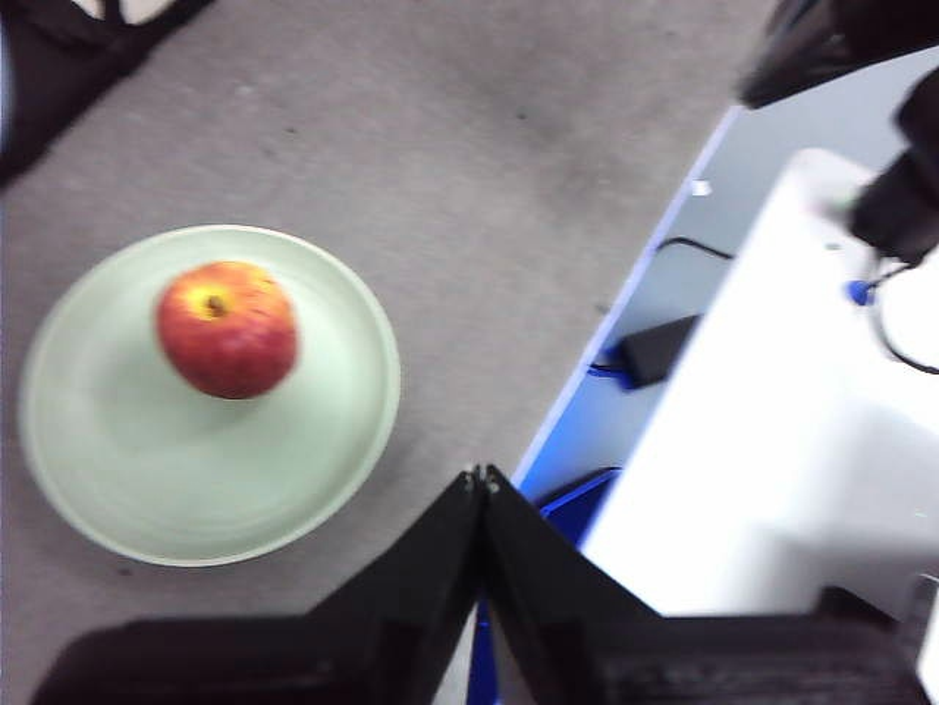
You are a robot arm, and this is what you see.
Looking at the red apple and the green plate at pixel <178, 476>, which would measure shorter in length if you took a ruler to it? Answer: the red apple
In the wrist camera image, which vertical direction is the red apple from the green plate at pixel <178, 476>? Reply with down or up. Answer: up
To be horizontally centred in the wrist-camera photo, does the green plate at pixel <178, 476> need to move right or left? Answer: right
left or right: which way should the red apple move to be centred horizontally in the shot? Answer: right
